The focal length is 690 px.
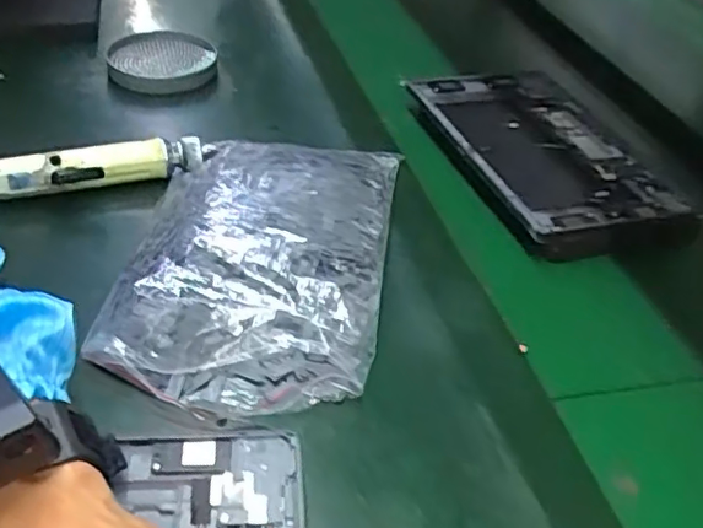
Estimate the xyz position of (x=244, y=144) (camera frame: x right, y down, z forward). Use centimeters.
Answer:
(-9.2, -10.3, 59.3)

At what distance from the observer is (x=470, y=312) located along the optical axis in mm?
507

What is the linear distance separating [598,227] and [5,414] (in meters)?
0.462

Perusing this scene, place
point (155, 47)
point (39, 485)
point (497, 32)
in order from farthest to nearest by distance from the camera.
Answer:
1. point (497, 32)
2. point (155, 47)
3. point (39, 485)

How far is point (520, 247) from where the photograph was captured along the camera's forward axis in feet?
1.886

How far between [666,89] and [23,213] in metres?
1.049

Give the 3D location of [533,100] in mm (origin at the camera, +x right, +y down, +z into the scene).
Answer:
(187, -169, 727)

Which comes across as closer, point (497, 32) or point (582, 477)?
point (582, 477)

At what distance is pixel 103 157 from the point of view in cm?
54.1

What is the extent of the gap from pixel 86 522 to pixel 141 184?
13.43 inches

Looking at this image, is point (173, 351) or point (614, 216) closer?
point (173, 351)

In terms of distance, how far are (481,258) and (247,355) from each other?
236 millimetres

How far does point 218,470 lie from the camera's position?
0.355 meters

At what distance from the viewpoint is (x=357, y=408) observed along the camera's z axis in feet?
1.407

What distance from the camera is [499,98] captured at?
72.9 centimetres

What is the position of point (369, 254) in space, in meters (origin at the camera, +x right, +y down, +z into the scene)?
(0.013, -0.007, 0.507)

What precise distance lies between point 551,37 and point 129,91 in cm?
60.4

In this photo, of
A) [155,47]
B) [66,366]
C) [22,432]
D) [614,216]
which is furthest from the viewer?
[155,47]

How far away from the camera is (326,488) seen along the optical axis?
15.31 inches

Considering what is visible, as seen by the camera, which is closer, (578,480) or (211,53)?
(578,480)

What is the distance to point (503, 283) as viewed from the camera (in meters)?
0.575

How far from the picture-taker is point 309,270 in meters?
0.476

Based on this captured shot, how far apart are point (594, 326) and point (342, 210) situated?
21.7cm
